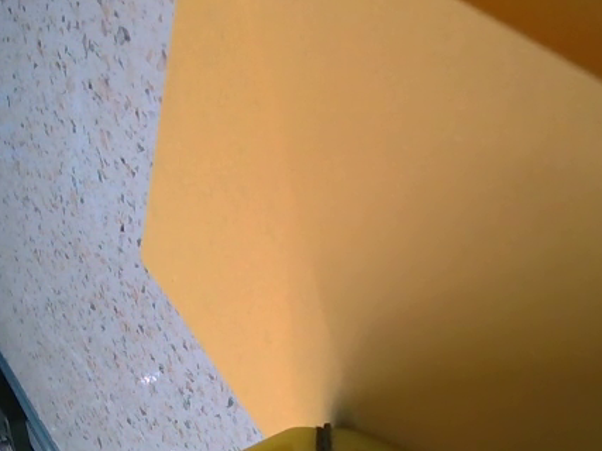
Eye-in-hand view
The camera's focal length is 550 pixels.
Operator: So how far away from us is the paper @ (460, 192) in this picture? Answer in cm.
Robot: around 6.3 centimetres
Operator: Determine the distance from pixel (370, 93) to the paper @ (460, 192). Answer in cm.
Robot: around 1.7 centimetres
Operator: depth of pixel (370, 93)
Answer in cm.
Robot: around 6.9 centimetres
Operator: Guess how far pixel (450, 300) is from the lens. Answer in cm.
Robot: around 6.7 centimetres
